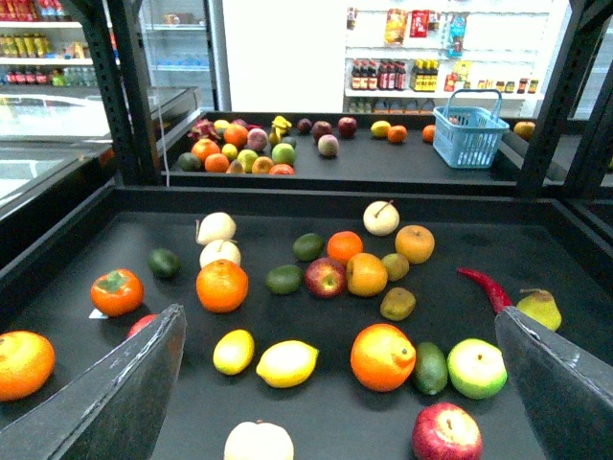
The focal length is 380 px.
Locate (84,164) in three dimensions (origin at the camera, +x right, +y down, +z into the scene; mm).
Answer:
(-619, -196, 1056)

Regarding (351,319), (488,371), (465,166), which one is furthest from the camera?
(465,166)

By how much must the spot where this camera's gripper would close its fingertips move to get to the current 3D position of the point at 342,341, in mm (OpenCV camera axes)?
(55, 165, 568)

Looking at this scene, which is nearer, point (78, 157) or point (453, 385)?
point (453, 385)

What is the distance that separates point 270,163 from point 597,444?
1308mm

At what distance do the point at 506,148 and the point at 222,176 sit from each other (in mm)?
1051

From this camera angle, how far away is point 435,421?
479 mm

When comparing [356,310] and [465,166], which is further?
[465,166]

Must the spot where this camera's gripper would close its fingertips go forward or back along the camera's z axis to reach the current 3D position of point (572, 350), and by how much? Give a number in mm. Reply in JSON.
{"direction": "back", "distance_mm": 23}

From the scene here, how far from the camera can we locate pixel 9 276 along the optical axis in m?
0.706

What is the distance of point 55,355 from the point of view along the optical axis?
642mm

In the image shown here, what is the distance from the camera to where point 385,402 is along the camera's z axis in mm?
566

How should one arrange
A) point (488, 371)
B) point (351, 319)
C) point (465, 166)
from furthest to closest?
1. point (465, 166)
2. point (351, 319)
3. point (488, 371)

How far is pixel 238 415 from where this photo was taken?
1.805 feet

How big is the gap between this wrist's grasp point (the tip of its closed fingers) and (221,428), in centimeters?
51.7

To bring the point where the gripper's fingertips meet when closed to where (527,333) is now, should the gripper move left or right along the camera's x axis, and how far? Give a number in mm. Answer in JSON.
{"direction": "right", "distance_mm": 43}

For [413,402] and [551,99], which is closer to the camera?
[413,402]

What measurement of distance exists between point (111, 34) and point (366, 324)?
0.925 metres

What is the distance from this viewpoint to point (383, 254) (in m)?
0.924

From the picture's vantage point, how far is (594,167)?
3.303 feet

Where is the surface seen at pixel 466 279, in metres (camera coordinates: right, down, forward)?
(0.348, 0.097, 0.826)

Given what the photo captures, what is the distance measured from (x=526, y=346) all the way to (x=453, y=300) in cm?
73.0

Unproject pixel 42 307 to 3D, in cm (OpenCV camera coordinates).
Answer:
(-51.8, 14.2, 74.0)

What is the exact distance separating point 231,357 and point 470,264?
0.585 metres

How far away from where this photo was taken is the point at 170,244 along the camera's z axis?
0.930 metres

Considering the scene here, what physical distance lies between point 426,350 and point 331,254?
31.6 cm

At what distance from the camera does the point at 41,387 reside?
58.9cm
